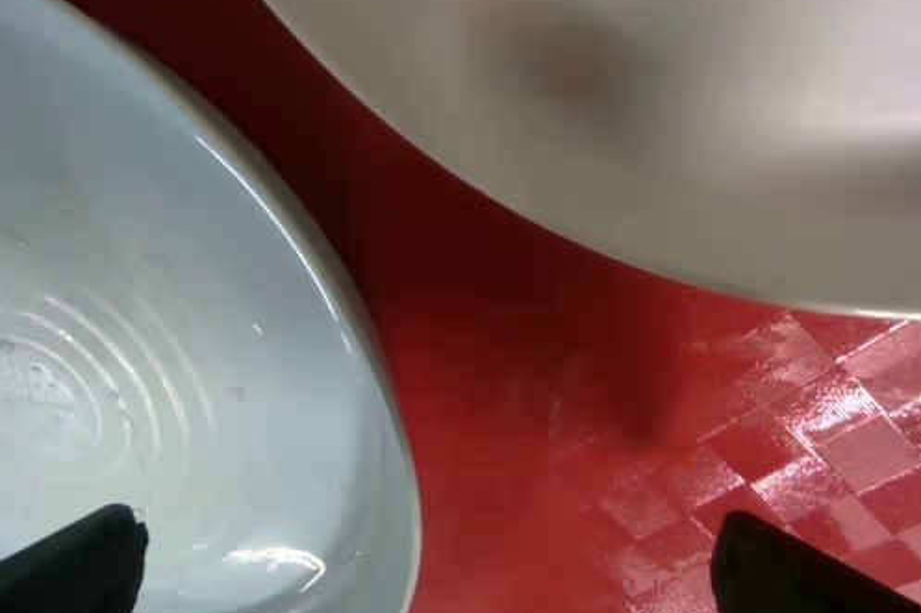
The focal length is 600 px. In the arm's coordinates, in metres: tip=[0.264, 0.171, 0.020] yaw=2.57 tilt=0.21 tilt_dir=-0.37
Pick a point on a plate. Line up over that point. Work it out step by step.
Plate: at (106, 350)
Spot straight below the gripper: (453, 430)
Offset right in the image ≈ -0.075 m
Offset up in the image ≈ 0.010 m
Image right, in the arm's axes = (cos(yaw), sin(yaw)) = (cos(2.57), sin(2.57)) = (-0.841, 0.541)
Image up, in the arm's axes = (-sin(yaw), cos(yaw)) = (-0.541, -0.841)
Move = offset right × image right + offset up × image up = -0.075 × (-0.841, 0.541) + 0.010 × (-0.541, -0.841) = (0.058, -0.049) m
New position = tip + move = (0.264, 0.171) + (0.058, -0.049) = (0.322, 0.122) m
Distance to move = √(0.058² + (-0.049)²) = 0.076 m
Lined up to begin with (within 0.02 m)? 0.076 ≥ 0.02, so no
